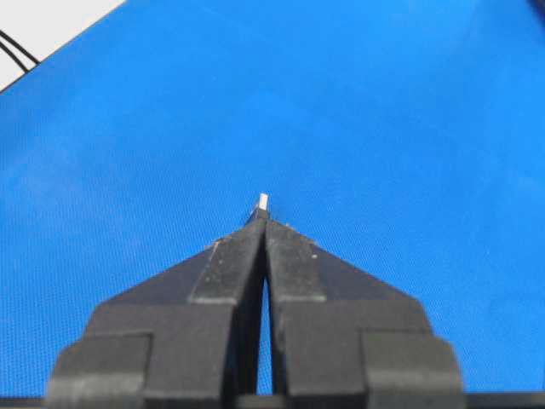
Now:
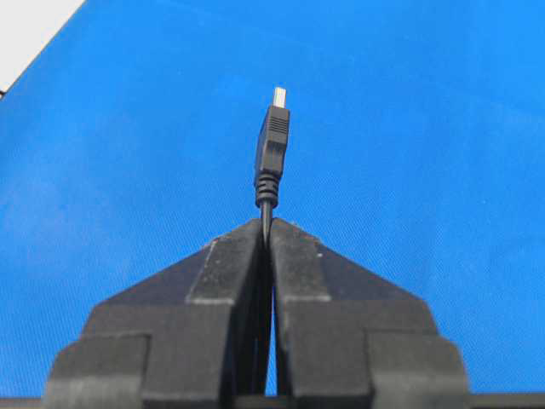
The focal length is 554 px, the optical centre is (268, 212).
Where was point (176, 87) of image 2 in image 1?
[210, 90]
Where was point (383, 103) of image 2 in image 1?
[403, 145]
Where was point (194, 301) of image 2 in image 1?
on the gripper
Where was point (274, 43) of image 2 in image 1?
[308, 72]
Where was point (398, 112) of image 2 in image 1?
[416, 157]
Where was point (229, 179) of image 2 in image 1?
[249, 183]
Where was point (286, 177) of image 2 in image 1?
[304, 193]
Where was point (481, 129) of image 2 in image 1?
[491, 187]
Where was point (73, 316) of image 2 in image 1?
[75, 282]
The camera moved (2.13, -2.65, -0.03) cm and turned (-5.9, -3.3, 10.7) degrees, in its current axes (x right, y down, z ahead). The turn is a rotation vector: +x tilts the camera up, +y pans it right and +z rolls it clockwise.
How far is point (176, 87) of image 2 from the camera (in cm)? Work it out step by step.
Same point in image 1: (210, 90)
Lens distortion: small
Corrected for the turn = (210, 90) rotated by (5.9, 3.3, -10.7) degrees = (213, 40)
Parallax in y = 40 - 87 = -47 px
Pixels from centre = 40 - 212 = -172 px
Depth = (focal length * move down - pixels from centre * move ahead) / parallax = (554 * (-2.65) - (-172) * (-0.03)) / (-47) = (-1468.1 - 5.16) / (-47) = -1473.26 / (-47) = 31.3 cm
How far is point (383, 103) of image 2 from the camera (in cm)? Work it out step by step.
Same point in image 1: (403, 145)
Lens distortion: small
Corrected for the turn = (403, 145) rotated by (5.9, 3.3, -10.7) degrees = (419, 57)
Parallax in y = 57 - 103 = -46 px
Pixels from centre = 57 - 212 = -155 px
Depth = (focal length * move down - pixels from centre * move ahead) / parallax = (554 * (-2.65) - (-155) * (-0.03)) / (-46) = (-1468.1 - 4.65) / (-46) = -1472.75 / (-46) = 32.0 cm
